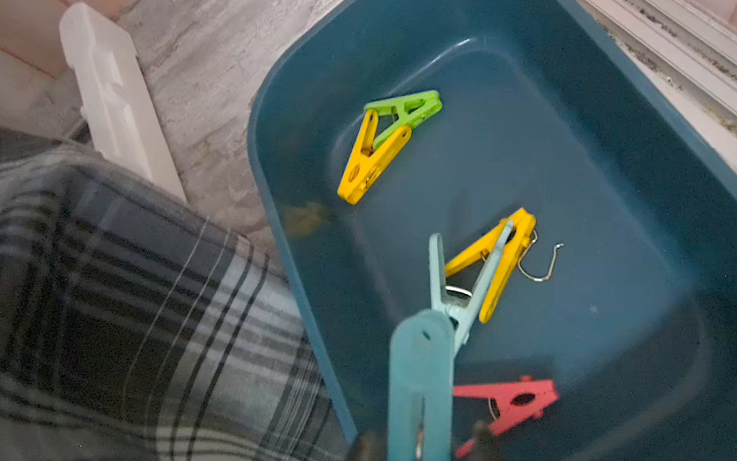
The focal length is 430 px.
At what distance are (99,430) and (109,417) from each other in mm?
11

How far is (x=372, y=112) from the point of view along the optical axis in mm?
268

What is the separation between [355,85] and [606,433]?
0.716 ft

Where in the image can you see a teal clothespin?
(415,363)

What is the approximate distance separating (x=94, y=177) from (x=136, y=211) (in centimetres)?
2.0

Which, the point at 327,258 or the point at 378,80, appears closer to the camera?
the point at 327,258

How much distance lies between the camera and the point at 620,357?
185mm

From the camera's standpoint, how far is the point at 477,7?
0.233 m

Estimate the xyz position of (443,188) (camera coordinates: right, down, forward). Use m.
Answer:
(0.045, -0.024, 0.247)

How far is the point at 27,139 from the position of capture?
22.8 cm

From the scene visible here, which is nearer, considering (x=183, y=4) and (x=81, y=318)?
(x=81, y=318)

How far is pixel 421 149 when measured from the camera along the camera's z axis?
0.260 meters

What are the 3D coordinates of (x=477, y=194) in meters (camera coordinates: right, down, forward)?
(0.063, -0.020, 0.236)

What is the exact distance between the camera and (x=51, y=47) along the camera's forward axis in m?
0.476

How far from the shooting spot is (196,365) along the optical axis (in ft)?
0.665

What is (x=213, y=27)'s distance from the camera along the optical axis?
0.389 metres

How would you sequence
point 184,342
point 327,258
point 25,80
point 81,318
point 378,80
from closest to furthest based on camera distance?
1. point 81,318
2. point 184,342
3. point 327,258
4. point 378,80
5. point 25,80

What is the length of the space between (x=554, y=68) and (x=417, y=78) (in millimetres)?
89
